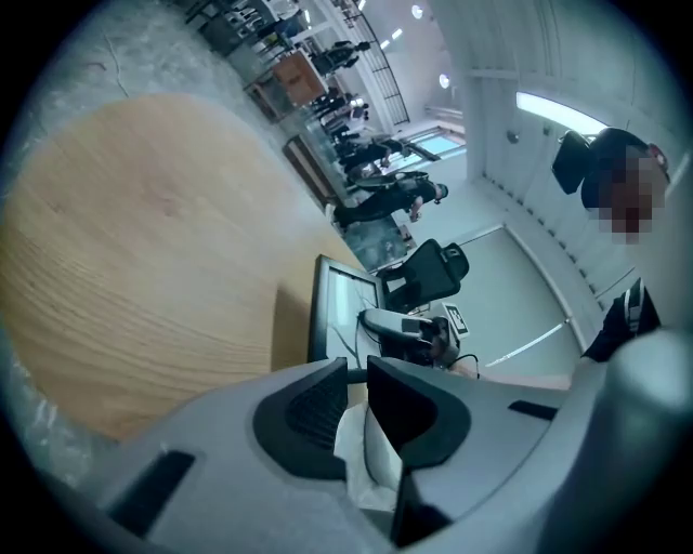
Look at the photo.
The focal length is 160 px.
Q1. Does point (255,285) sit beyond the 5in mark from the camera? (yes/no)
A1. yes

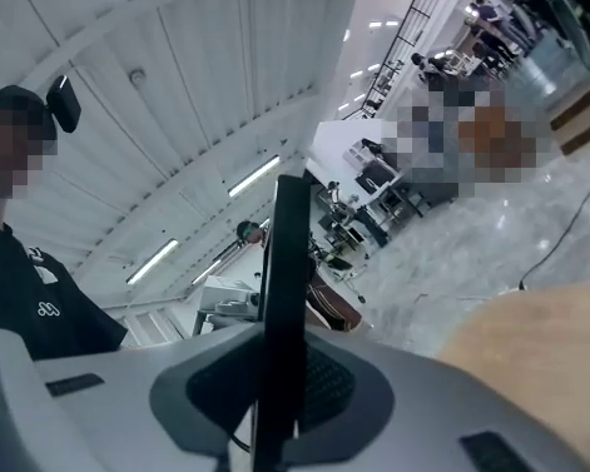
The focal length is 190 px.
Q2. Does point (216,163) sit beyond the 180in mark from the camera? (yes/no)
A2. no

